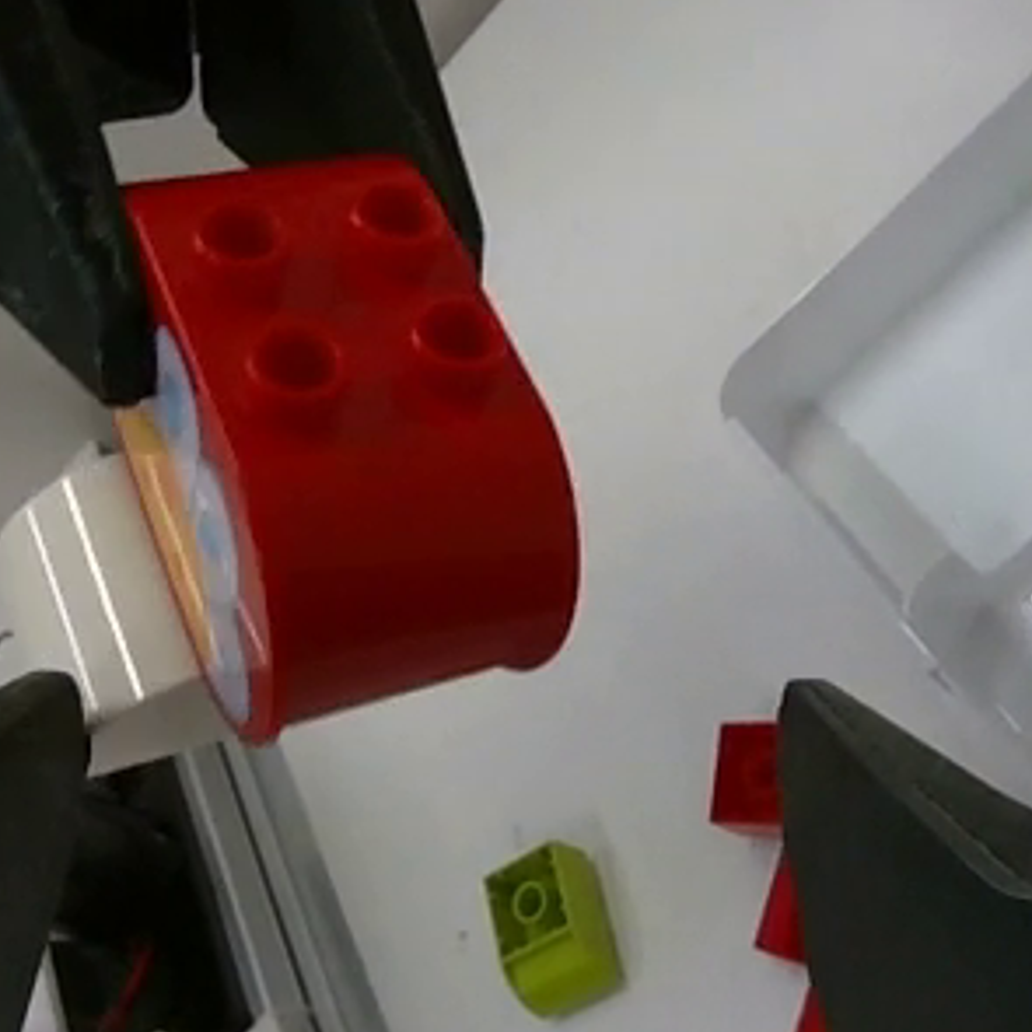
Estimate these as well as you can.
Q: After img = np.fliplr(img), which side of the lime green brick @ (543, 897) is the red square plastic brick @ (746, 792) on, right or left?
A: Left.
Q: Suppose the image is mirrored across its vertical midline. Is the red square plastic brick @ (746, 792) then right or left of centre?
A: Left.
